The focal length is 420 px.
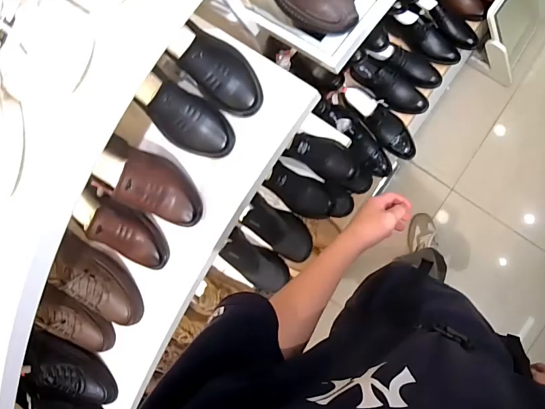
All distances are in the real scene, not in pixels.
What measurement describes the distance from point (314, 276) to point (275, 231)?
51.6 centimetres

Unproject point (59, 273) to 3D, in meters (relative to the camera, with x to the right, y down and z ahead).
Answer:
(-0.412, 0.125, 0.704)

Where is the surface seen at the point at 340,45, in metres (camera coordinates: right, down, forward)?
(0.111, -0.285, 0.703)

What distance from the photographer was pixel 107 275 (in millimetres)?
766

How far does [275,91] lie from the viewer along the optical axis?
731mm

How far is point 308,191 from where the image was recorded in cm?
103.5

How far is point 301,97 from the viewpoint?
2.366ft

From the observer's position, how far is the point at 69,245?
732mm

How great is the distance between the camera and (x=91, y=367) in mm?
782

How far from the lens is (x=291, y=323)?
18.16 inches

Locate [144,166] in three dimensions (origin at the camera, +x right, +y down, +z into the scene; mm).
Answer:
(-232, -63, 717)

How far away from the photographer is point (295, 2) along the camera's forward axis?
2.142 feet

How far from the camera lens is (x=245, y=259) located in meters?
1.046
